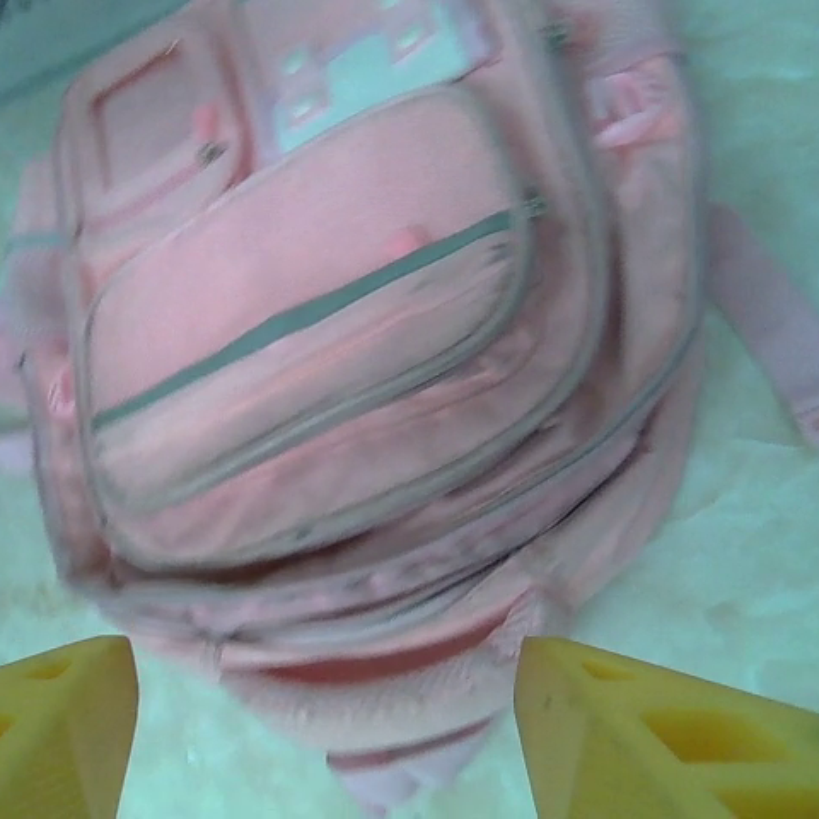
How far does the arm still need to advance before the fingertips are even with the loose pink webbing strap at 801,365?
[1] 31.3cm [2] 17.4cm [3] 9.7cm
2
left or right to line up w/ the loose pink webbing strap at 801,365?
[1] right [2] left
1
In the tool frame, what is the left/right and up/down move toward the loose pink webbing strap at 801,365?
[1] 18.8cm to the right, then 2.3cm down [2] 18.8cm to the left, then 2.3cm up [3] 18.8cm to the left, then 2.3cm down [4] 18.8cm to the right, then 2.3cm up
1
